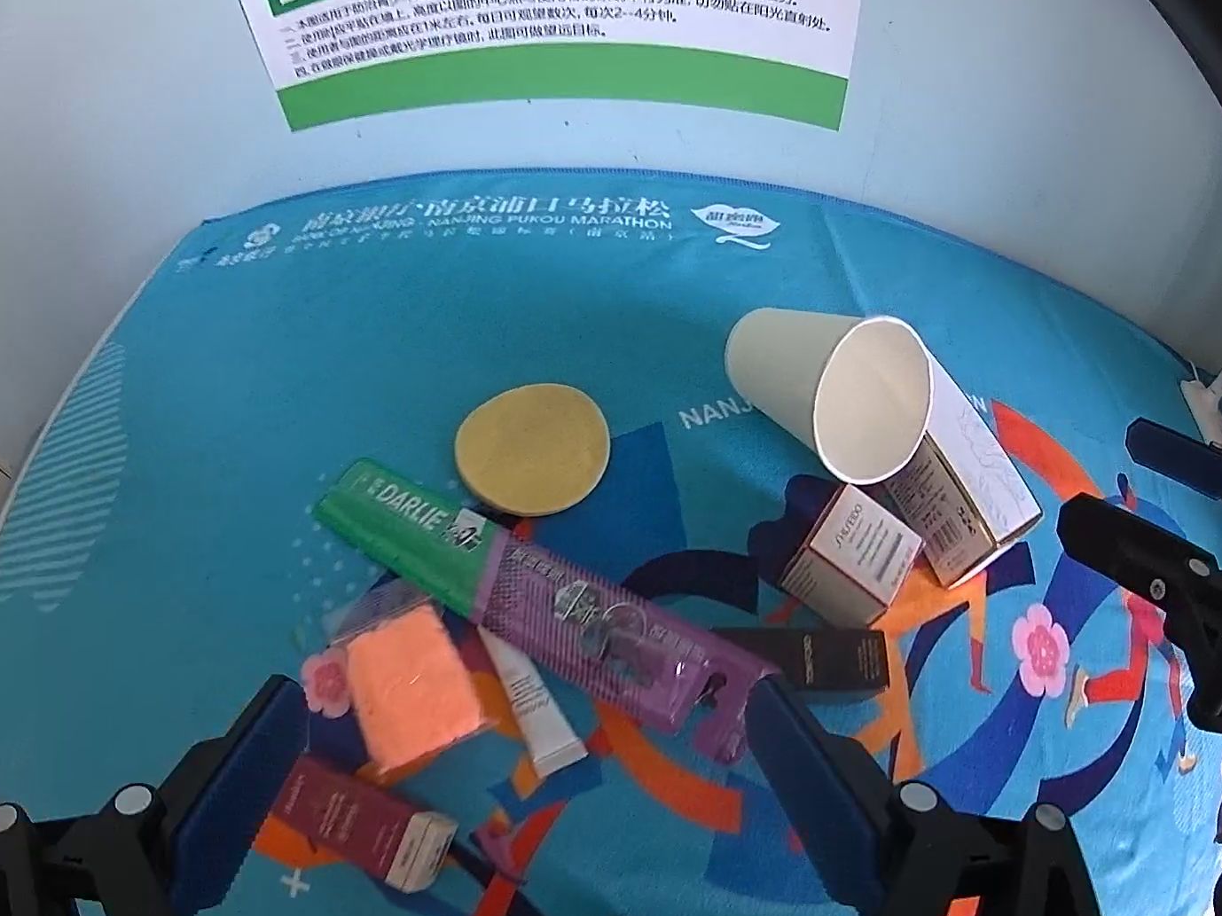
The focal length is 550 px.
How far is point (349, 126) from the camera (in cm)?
37.4
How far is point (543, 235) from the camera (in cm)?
35.0
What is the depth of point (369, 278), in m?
0.352
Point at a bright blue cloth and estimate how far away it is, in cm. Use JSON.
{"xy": [162, 567], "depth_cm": 26.5}
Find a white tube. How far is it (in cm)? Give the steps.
Position in the image: (552, 743)
Endpoints: (502, 639), (564, 767)
Size in pixels = √((564 − 502)² + (767 − 639)²) = 142 px
True size ≈ 5.6 cm
Distance from the camera = focal length × true size ÷ size in pixels = 550 × 5.6 ÷ 142 = 21.7 cm
